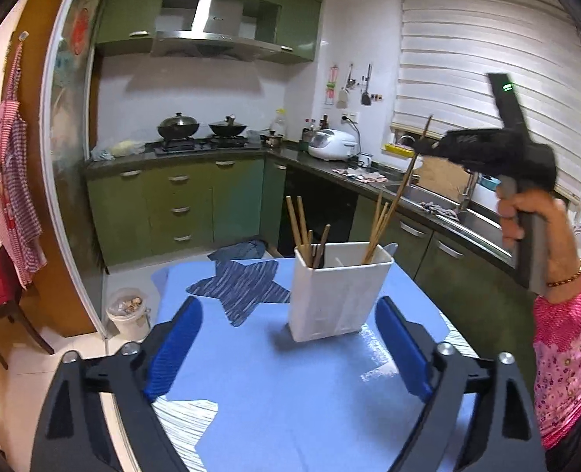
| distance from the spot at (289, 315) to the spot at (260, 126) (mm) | 2121 |
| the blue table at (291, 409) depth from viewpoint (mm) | 264 |
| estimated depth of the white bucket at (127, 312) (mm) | 953 |
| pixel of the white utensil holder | (339, 292) |
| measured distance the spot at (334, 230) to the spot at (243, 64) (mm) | 1719 |
